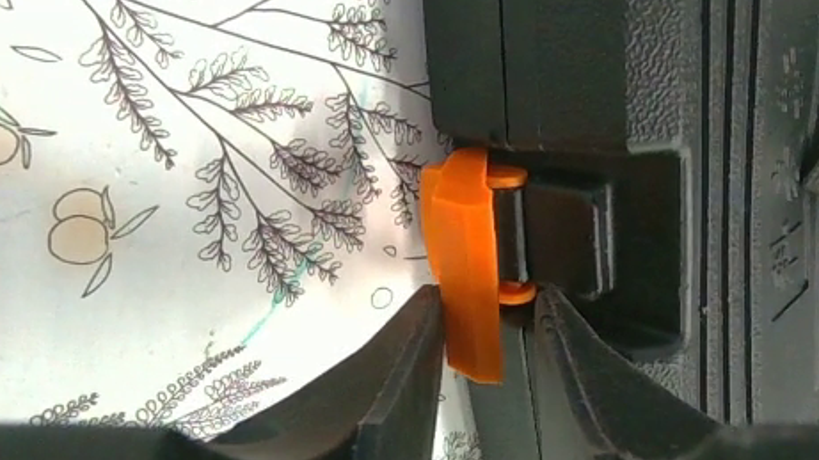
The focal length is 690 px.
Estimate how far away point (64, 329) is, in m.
0.12
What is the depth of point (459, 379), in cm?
19.5
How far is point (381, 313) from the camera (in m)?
0.17
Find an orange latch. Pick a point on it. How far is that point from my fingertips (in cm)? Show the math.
Where the fingertips would meet: at (486, 299), depth ~ 14.9 cm
Orange latch: at (457, 217), depth ~ 14.2 cm
Forward = object depth - fingertip depth = 14.2 - 14.9 = -0.7 cm
Right of the fingertips ~ -0.6 cm
Down from the fingertips ~ -1.8 cm
Straight-line distance = sqrt(forward**2 + right**2 + down**2) = sqrt((-0.7)**2 + (-0.6)**2 + (-1.8)**2) = 2.0 cm
